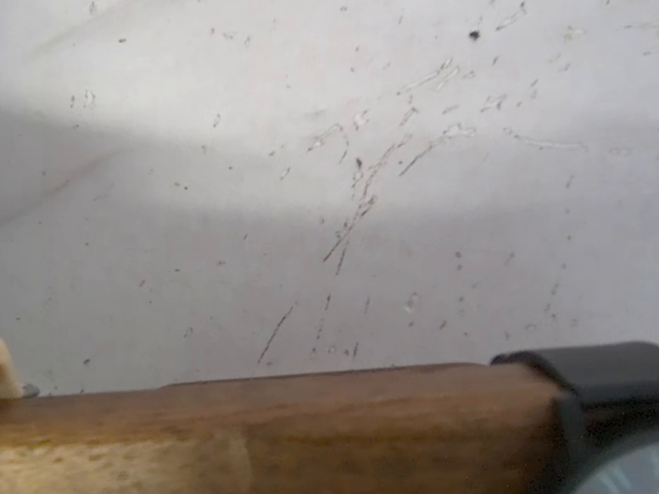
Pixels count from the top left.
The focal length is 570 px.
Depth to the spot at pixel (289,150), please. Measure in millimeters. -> Around 193 millimeters.
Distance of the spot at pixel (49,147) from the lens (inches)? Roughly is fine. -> Its depth is about 8 inches.
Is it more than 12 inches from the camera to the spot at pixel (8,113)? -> no
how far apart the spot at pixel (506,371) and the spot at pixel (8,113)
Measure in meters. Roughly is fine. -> Roughly 0.19 meters.
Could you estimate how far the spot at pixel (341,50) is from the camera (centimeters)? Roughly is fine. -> About 20 centimeters.
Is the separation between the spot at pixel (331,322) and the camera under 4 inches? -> no
